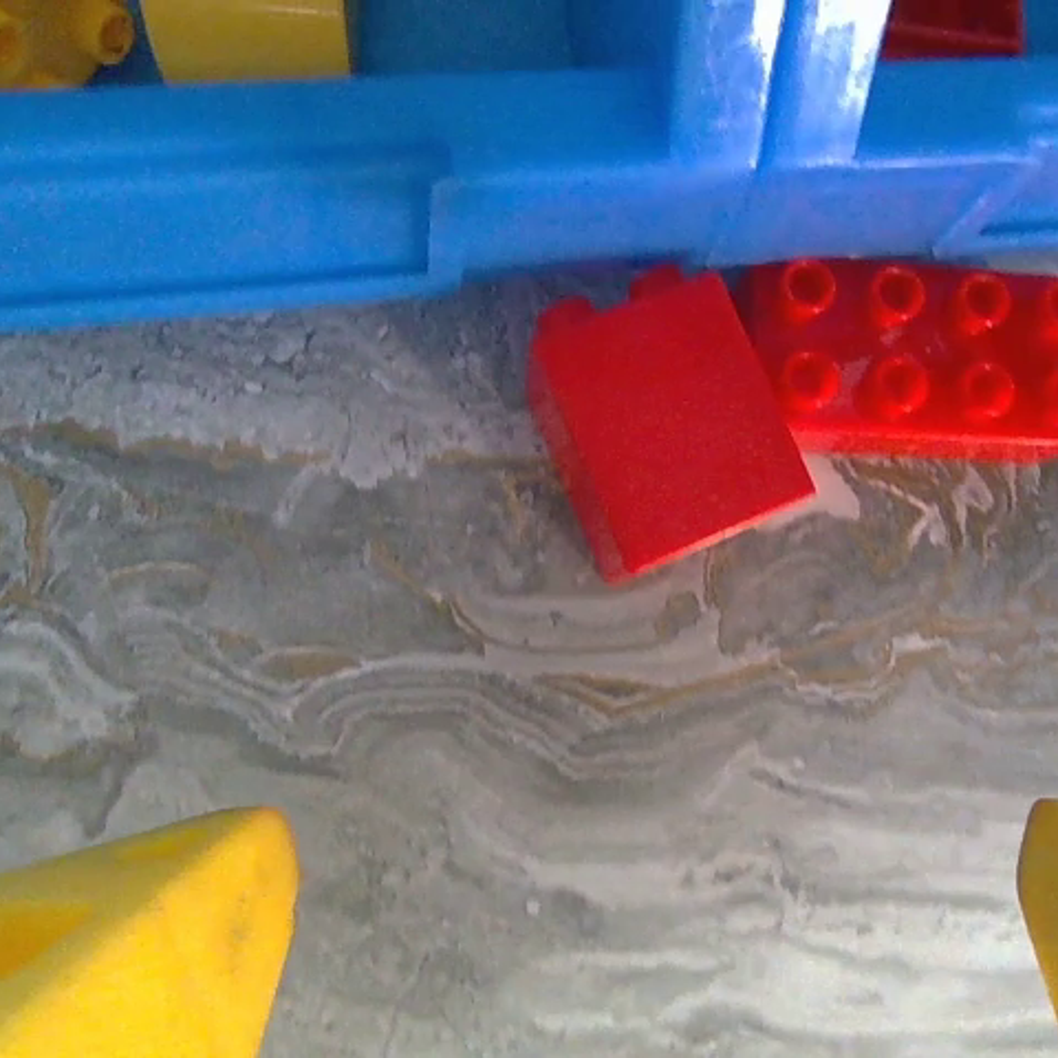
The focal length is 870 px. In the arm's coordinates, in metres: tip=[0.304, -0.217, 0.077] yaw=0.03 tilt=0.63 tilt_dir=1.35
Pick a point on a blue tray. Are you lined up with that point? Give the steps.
Blue tray: at (256, 208)
Spot straight below the gripper: (592, 782)
Gap right in the picture ≈ -0.049 m
Gap up in the picture ≈ 0.077 m
Picture right, in the arm's axes = (cos(yaw), sin(yaw)) = (cos(0.03), sin(0.03)) = (1.000, 0.030)
Picture up, in the arm's axes = (-sin(yaw), cos(yaw)) = (-0.030, 1.000)
Move = gap right × picture right + gap up × picture up = -0.049 × (1.000, 0.030) + 0.077 × (-0.030, 1.000) = (-0.051, 0.076) m
New position = tip + move = (0.304, -0.217) + (-0.051, 0.076) = (0.253, -0.141) m
Distance to move = √((-0.051)² + 0.076²) = 0.092 m
Lined up (within 0.02 m)? 0.092 ≥ 0.02, so no
